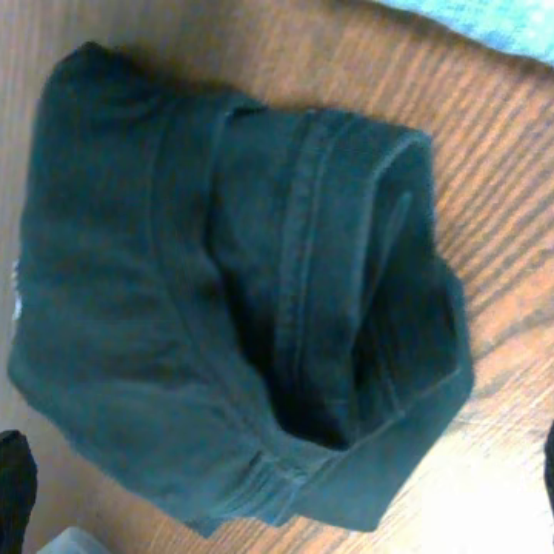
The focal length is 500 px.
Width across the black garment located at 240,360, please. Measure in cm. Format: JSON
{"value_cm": 15.0}
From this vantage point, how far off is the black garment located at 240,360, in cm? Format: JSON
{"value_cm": 13.6}
